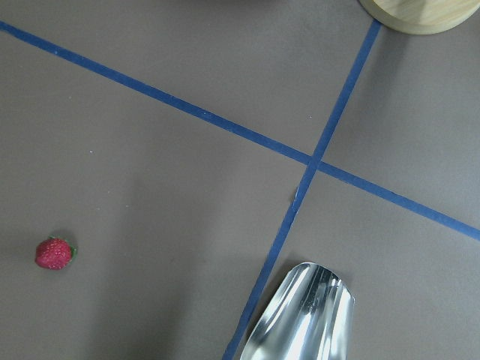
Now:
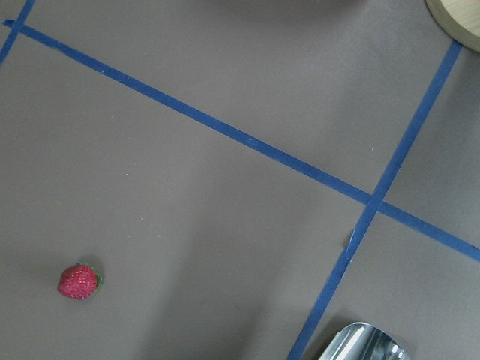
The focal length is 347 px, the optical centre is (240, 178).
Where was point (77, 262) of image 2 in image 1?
[50, 236]
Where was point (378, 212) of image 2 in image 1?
[317, 170]
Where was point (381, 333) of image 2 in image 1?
[323, 269]
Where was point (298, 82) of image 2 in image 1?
[244, 59]
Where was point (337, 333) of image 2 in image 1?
[288, 273]
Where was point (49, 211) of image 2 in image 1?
[15, 192]
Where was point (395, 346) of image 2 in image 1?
[334, 280]
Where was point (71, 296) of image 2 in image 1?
[49, 267]
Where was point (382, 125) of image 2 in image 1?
[318, 95]
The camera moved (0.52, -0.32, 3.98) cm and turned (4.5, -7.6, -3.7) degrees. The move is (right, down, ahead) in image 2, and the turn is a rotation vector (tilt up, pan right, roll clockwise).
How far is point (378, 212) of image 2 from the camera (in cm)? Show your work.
Match in image 1: (317, 170)
Lens distortion: small
With the camera's turn undone = (317, 170) rotated by (-4.5, 7.6, 3.7) degrees = (367, 204)
Parallax in x = 367 - 378 = -11 px
Pixels from centre = 367 - 240 = 127 px
Depth = (focal length * move right - pixels from centre * move ahead) / parallax = (347 * 0.52 - 127 * 3.98) / (-11) = (180.44 - 505.46) / (-11) = -325.02 / (-11) = 29.5 cm
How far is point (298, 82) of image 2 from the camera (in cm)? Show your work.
Match in image 1: (244, 59)
Lens distortion: small
With the camera's turn undone = (244, 59) rotated by (-4.5, 7.6, 3.7) degrees = (296, 90)
Parallax in y = 90 - 82 = 8 px, too small to triangulate
Depth ~ 31.6 cm
